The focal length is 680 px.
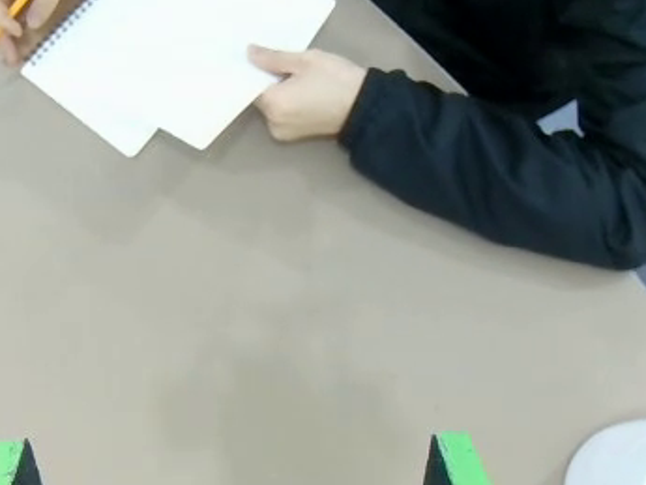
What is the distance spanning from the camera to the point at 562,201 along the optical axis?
495mm

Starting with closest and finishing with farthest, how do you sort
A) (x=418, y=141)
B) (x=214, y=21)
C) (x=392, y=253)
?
(x=418, y=141) < (x=392, y=253) < (x=214, y=21)

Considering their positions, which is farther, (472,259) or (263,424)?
(472,259)

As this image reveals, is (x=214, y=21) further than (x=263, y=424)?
Yes

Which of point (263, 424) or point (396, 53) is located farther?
point (396, 53)

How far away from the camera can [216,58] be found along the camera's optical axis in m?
0.572

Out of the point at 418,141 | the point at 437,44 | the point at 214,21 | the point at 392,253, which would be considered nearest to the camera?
the point at 418,141

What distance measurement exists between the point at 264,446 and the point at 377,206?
0.690 ft

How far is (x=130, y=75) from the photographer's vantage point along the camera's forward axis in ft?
1.854

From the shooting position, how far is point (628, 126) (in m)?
0.492

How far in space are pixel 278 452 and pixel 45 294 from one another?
227 mm

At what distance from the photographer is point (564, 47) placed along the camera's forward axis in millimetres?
521

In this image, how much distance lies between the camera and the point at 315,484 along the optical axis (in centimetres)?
50.3

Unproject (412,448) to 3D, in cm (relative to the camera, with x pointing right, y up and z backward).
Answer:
(7.1, -15.9, -51.1)

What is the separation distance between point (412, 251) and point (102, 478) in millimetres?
308

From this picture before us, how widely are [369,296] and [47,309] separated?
0.261 metres

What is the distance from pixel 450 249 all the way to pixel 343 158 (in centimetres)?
11.5

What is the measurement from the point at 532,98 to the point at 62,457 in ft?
1.966

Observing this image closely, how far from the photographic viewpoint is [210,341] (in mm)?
522

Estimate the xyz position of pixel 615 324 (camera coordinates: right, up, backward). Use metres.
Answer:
(0.248, -0.067, -0.540)

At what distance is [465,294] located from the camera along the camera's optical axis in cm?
53.9

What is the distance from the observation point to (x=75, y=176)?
0.545 meters

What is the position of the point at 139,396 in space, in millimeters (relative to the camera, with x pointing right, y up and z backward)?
(-144, -119, -511)
